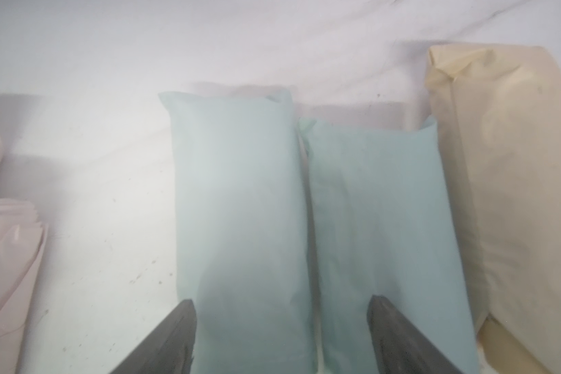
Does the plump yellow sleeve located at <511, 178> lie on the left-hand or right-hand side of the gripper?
right
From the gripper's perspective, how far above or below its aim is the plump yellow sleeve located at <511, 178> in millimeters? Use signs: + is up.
38
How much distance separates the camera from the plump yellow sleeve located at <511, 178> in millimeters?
115
